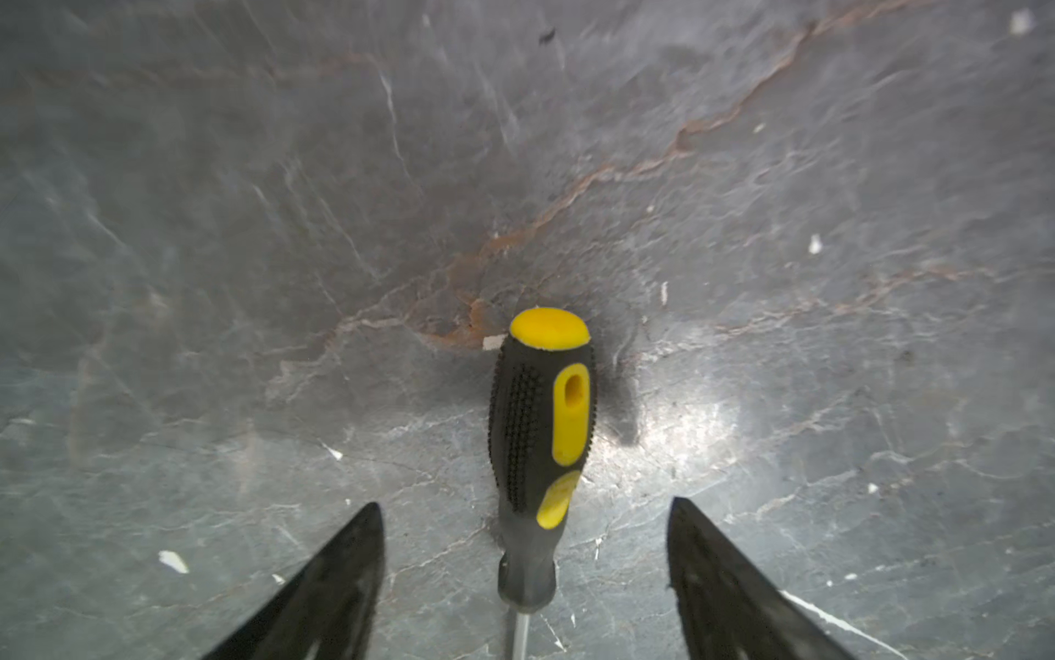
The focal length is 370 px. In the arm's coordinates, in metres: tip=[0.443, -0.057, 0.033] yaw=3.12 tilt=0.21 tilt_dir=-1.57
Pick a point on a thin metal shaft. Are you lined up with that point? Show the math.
Thin metal shaft: at (522, 628)
Spot straight below the gripper: (524, 530)
Error right in the picture ≈ -0.001 m
Error up in the picture ≈ -0.058 m
Picture right, in the arm's axes = (cos(yaw), sin(yaw)) = (cos(3.12), sin(3.12)) = (-1.000, 0.022)
Picture up, in the arm's axes = (-sin(yaw), cos(yaw)) = (-0.022, -1.000)
Move = error right × picture right + error up × picture up = -0.001 × (-1.000, 0.022) + (-0.058) × (-0.022, -1.000) = (0.002, 0.058) m
Goal = tip + move = (0.443, -0.057) + (0.002, 0.058) = (0.445, 0.001) m
Distance to move = √(0.002² + 0.058²) = 0.058 m
Lined up (within 0.02 m)? 0.058 ≥ 0.02, so no
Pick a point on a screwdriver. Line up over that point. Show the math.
Screwdriver: at (544, 392)
Spot straight below the gripper: (524, 530)
Error right in the picture ≈ 0.004 m
Error up in the picture ≈ 0.039 m
Picture right, in the arm's axes = (cos(yaw), sin(yaw)) = (cos(3.12), sin(3.12)) = (-1.000, 0.022)
Picture up, in the arm's axes = (-sin(yaw), cos(yaw)) = (-0.022, -1.000)
Move = error right × picture right + error up × picture up = 0.004 × (-1.000, 0.022) + 0.039 × (-0.022, -1.000) = (-0.005, -0.039) m
Goal = tip + move = (0.443, -0.057) + (-0.005, -0.039) = (0.438, -0.096) m
Distance to move = √((-0.005)² + (-0.039)²) = 0.039 m
Lined up before moving (within 0.02 m)? 0.039 ≥ 0.02, so no
